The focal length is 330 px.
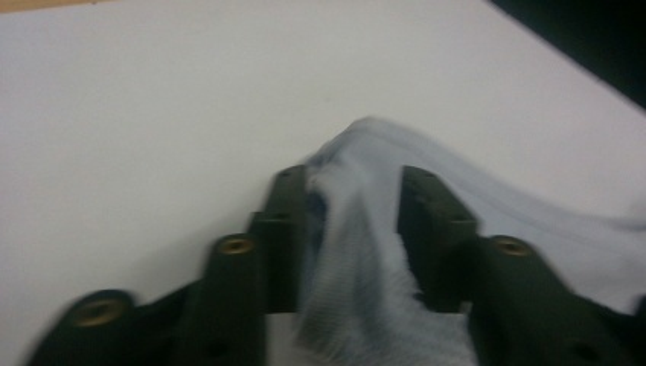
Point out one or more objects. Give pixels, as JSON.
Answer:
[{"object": "blue fabric", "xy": [358, 260]}]

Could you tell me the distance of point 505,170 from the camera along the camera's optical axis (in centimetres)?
23.9

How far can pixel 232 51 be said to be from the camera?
0.787ft

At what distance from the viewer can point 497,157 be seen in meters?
0.245

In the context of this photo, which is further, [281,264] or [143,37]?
[143,37]

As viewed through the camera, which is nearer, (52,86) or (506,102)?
(52,86)

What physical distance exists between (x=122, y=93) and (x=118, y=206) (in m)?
0.078

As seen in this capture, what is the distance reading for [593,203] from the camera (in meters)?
0.243

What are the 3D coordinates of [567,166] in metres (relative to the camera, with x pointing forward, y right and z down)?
(0.260, 0.195, -0.013)

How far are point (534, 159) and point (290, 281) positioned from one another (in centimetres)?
25.0

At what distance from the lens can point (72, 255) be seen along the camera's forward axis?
139 mm

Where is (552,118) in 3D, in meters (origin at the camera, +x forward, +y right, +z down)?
(0.294, 0.207, -0.058)

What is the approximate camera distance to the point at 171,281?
0.143 meters

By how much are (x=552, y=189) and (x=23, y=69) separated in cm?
35.0

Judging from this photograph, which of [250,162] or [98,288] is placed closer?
[98,288]

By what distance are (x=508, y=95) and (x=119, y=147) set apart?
12.13 inches

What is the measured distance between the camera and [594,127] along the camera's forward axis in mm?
302

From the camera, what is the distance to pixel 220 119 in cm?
20.1
